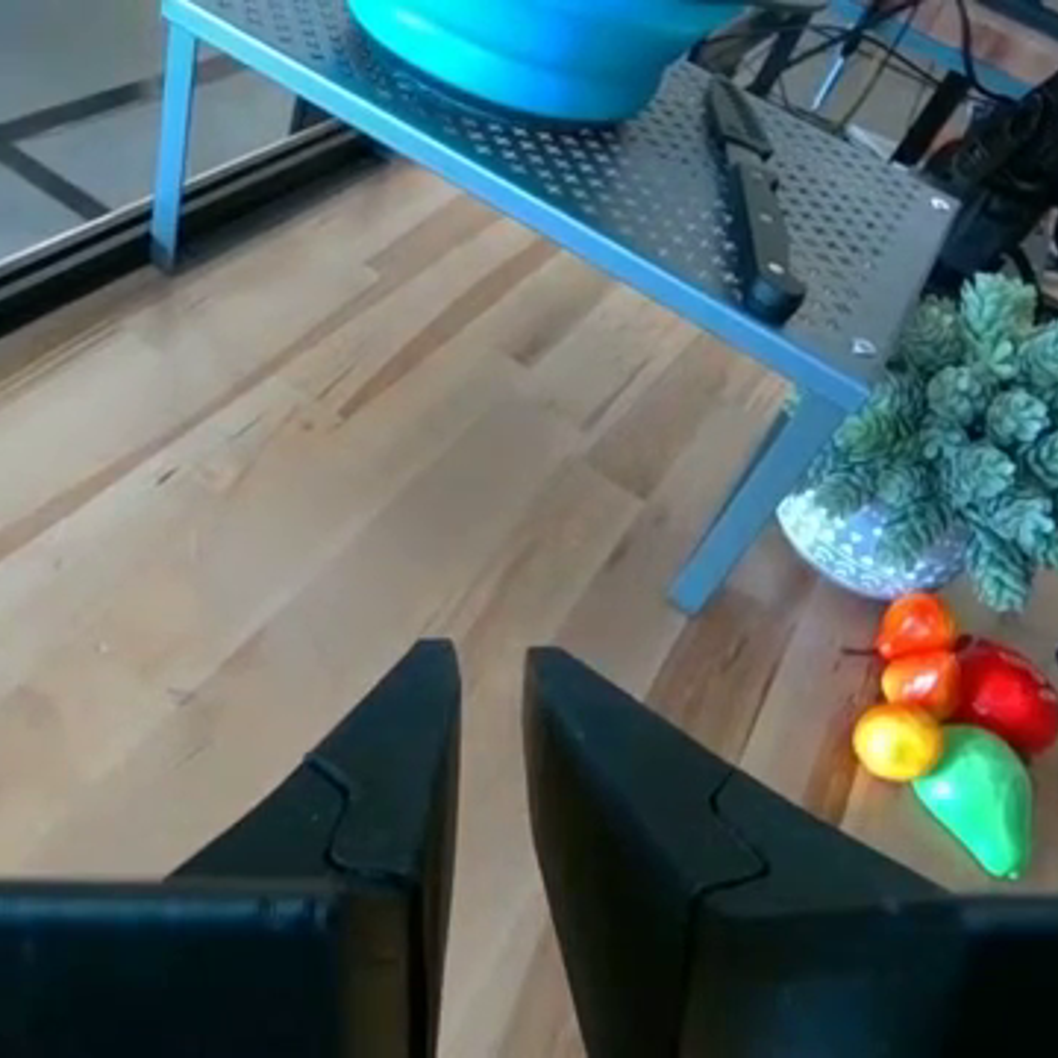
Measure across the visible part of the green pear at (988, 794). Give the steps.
Physical size ≈ 4.1 cm
Endpoints: (949, 832), (1021, 764)
Apparent size = √((1021 − 949)² + (832 − 764)²) = 99 px
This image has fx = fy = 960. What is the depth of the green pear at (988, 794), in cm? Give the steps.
Distance = focal length × physical size / apparent size = 960 × 4.1 / 99 = 39.8 cm
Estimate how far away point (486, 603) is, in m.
0.397
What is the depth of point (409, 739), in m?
0.079
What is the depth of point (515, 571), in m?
0.413
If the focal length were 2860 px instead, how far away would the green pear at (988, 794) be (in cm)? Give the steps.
Distance = focal length × physical size / apparent size = 2860 × 4.1 / 99 = 118.4 cm
